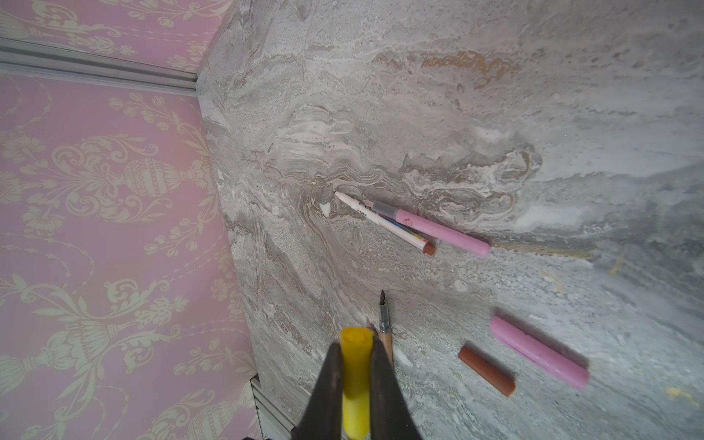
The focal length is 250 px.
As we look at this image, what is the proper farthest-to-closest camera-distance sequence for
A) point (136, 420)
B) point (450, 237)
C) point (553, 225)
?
point (136, 420) → point (450, 237) → point (553, 225)

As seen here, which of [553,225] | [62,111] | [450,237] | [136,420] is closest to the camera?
[553,225]

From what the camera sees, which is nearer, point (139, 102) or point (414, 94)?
point (414, 94)

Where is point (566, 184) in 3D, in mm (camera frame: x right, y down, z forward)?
(131, -17, 152)

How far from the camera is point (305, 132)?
31.9 cm

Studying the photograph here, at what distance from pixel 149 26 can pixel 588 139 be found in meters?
0.647

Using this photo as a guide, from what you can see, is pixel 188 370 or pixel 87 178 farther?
pixel 188 370

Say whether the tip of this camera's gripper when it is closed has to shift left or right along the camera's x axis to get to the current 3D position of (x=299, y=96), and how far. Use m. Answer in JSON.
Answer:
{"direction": "left", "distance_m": 0.069}

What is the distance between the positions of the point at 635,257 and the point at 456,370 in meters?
0.156

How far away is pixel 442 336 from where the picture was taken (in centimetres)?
23.1

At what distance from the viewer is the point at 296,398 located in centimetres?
47.8

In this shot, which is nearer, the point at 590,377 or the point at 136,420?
the point at 590,377

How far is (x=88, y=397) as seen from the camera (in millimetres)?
458

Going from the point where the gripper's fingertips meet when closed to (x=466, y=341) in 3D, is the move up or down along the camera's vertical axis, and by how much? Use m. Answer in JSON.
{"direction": "down", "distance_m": 0.052}

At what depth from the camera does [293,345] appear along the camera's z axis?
44.9cm

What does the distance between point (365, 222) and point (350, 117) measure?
10.7 centimetres

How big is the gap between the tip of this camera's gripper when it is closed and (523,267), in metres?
0.147

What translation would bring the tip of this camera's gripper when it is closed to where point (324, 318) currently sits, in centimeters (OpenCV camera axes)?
(-4.3, 9.2, 26.8)

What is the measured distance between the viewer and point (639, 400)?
0.478 feet

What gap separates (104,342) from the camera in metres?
0.479

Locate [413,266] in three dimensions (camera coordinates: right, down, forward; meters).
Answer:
(0.057, 0.047, 0.239)

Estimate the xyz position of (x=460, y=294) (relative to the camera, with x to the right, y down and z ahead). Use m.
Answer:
(0.091, 0.065, 0.212)

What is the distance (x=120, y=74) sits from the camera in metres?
0.511

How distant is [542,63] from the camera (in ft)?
0.492

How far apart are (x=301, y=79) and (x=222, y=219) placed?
1.551 feet

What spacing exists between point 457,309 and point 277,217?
300 millimetres

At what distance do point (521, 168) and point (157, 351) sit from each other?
2.361 feet
